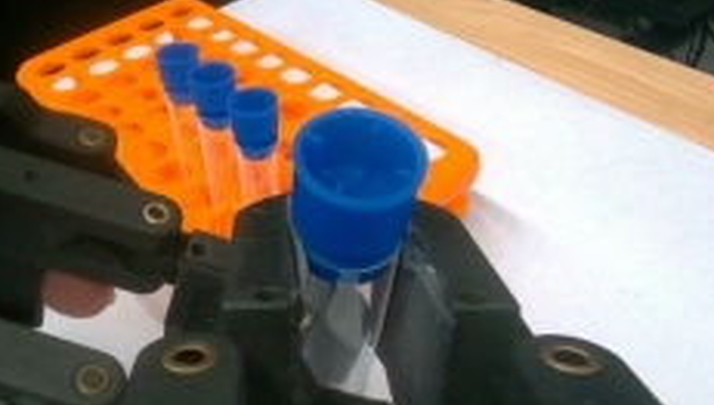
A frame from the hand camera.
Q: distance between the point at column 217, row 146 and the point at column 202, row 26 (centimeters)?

About 20.3 centimeters, straight-line.

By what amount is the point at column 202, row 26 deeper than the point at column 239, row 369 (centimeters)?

Close to 34.6 centimeters.

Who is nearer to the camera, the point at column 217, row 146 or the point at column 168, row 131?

That's the point at column 217, row 146.

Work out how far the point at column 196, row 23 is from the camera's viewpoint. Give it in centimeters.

Roughly 40.8 centimeters.

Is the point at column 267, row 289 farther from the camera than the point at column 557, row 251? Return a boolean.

False

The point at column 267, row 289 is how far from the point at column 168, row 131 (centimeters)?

~26.1 centimeters

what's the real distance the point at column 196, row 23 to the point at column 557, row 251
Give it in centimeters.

Straight line: 24.9 centimeters.

